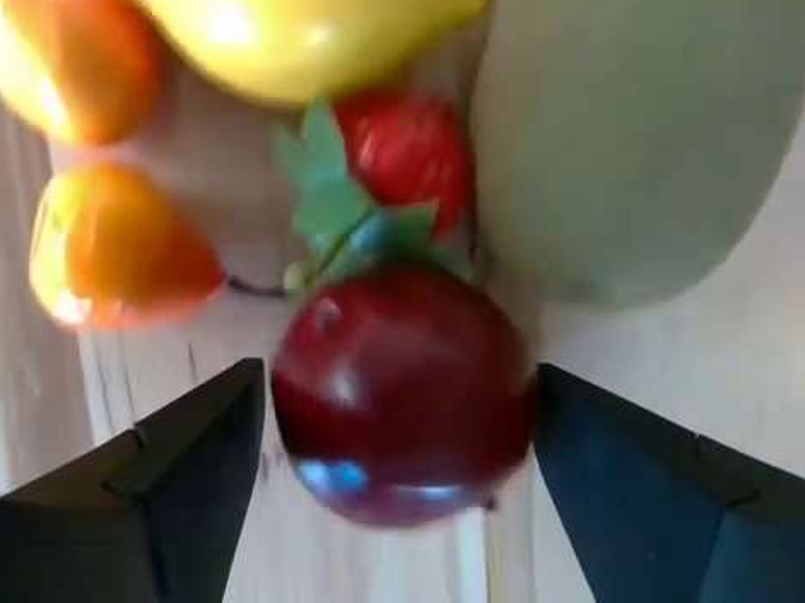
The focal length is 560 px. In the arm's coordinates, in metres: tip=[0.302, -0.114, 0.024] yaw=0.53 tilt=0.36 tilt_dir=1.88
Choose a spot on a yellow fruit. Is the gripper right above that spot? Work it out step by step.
Yellow fruit: at (310, 29)
Going straight down, the gripper lands at: (398, 396)
Offset right in the image ≈ -0.017 m
Offset up in the image ≈ 0.060 m
Image right, in the arm's axes = (cos(yaw), sin(yaw)) = (cos(0.53), sin(0.53)) = (0.863, 0.506)
Image up, in the arm's axes = (-sin(yaw), cos(yaw)) = (-0.506, 0.863)
Move = offset right × image right + offset up × image up = -0.017 × (0.863, 0.506) + 0.060 × (-0.506, 0.863) = (-0.045, 0.043) m
Target = tip + move = (0.302, -0.114) + (-0.045, 0.043) = (0.257, -0.071) m
Length of the move = √((-0.045)² + 0.043²) = 0.062 m
Lined up (within 0.02 m)? 0.062 ≥ 0.02, so no
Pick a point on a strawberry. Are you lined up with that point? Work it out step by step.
Strawberry: at (404, 151)
Going straight down, the gripper lands at: (398, 396)
Offset right in the image ≈ -0.002 m
Offset up in the image ≈ 0.044 m
Image right, in the arm's axes = (cos(yaw), sin(yaw)) = (cos(0.53), sin(0.53)) = (0.863, 0.506)
Image up, in the arm's axes = (-sin(yaw), cos(yaw)) = (-0.506, 0.863)
Move = offset right × image right + offset up × image up = -0.002 × (0.863, 0.506) + 0.044 × (-0.506, 0.863) = (-0.024, 0.037) m
Target = tip + move = (0.302, -0.114) + (-0.024, 0.037) = (0.278, -0.077) m
Length of the move = √((-0.024)² + 0.037²) = 0.044 m
Lined up (within 0.02 m)? 0.044 ≥ 0.02, so no
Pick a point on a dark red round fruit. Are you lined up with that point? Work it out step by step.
Dark red round fruit: at (404, 398)
Going straight down, the gripper lands at: (398, 396)
Offset right in the image ≈ -0.003 m
Offset up in the image ≈ 0.004 m
Image right, in the arm's axes = (cos(yaw), sin(yaw)) = (cos(0.53), sin(0.53)) = (0.863, 0.506)
Image up, in the arm's axes = (-sin(yaw), cos(yaw)) = (-0.506, 0.863)
Move = offset right × image right + offset up × image up = -0.003 × (0.863, 0.506) + 0.004 × (-0.506, 0.863) = (-0.005, 0.002) m
Target = tip + move = (0.302, -0.114) + (-0.005, 0.002) = (0.297, -0.112) m
Length of the move = √((-0.005)² + 0.002²) = 0.005 m
Lined up (within 0.02 m)? 0.005 < 0.02, so yes
